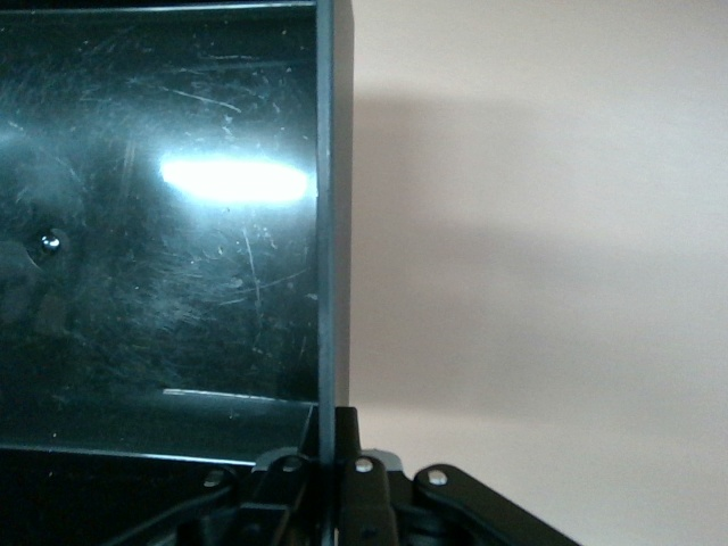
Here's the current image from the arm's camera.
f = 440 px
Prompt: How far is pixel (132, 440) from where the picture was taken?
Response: 22.1 centimetres.

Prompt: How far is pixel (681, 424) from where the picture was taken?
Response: 38.9 centimetres.

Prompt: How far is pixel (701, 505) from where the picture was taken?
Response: 40.2 centimetres.

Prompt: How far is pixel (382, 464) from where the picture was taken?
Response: 12.1 centimetres.

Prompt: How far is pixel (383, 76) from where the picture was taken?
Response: 33.4 centimetres.

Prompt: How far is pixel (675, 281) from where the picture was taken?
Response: 36.3 centimetres.

